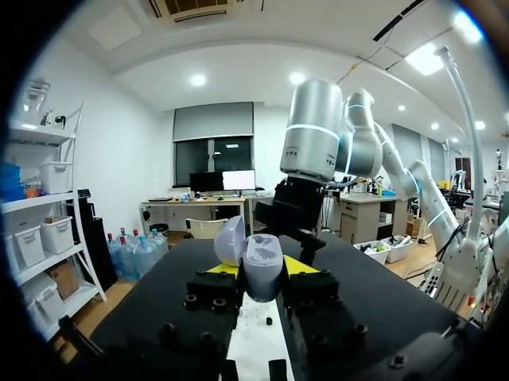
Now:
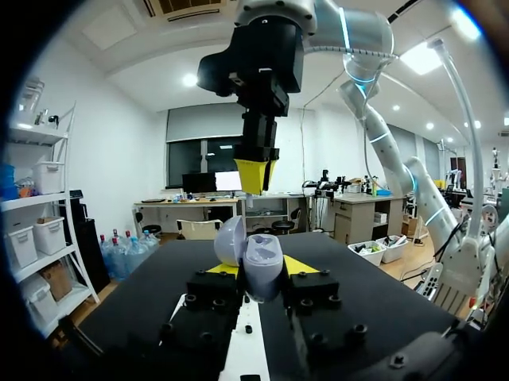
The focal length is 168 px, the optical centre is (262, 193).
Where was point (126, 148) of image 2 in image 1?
[133, 148]
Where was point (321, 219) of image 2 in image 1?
[327, 218]
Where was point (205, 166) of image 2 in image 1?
[212, 165]
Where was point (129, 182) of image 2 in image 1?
[136, 181]
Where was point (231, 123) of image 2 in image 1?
[237, 122]
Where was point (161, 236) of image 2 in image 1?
[168, 234]
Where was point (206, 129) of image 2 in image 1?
[212, 129]
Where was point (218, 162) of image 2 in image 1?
[224, 161]
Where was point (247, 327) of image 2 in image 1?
[268, 319]
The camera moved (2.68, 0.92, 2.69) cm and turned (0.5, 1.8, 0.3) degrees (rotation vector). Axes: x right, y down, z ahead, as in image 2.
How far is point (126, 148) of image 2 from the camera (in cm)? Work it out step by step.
Match in image 1: (133, 148)
Lens distortion: too large to triangulate
Depth ≈ 188.1 cm
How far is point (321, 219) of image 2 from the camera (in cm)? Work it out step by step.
Match in image 1: (327, 218)
Lens distortion: small
Without the rotation = (327, 218) rotated by (-0.5, -1.8, -0.3) degrees = (321, 219)
Disparity in x = 321 - 321 = 0 px, too small to triangulate
Depth ≈ 253.5 cm
